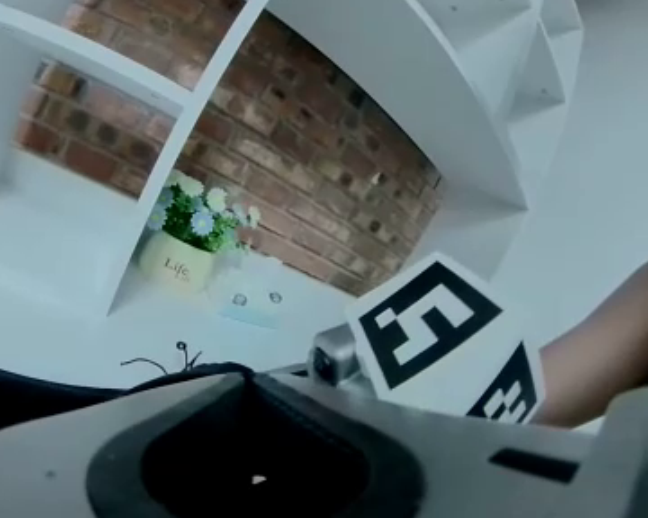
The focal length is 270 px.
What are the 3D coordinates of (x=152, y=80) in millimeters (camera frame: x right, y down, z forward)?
(-140, -158, 174)

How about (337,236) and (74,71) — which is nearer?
(74,71)

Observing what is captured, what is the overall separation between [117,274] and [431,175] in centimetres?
86.2

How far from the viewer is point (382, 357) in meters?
0.116

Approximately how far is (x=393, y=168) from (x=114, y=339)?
74.5 cm

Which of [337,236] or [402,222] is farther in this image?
[402,222]

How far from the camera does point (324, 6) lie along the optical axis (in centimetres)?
32.1

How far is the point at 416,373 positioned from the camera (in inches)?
3.93

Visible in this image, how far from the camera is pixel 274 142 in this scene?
55.0 cm

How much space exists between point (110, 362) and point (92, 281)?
0.424 ft

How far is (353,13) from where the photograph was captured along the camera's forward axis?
317 mm

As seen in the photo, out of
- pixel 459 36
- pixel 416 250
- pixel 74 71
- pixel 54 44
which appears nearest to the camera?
pixel 54 44

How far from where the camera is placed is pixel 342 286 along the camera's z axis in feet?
2.762

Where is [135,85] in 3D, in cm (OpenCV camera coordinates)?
(-17.4, -17.3, 19.1)

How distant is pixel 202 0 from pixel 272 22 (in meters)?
0.148

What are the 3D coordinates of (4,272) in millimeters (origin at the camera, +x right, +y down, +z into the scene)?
(-328, 21, 160)

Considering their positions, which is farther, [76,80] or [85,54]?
[76,80]

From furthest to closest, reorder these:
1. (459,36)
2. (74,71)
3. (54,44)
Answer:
(459,36) → (74,71) → (54,44)

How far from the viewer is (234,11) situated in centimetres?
38.9

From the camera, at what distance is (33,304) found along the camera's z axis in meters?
0.170

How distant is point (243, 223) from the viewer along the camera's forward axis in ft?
1.244

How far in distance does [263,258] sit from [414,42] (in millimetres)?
455

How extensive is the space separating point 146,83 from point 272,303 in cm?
38.1
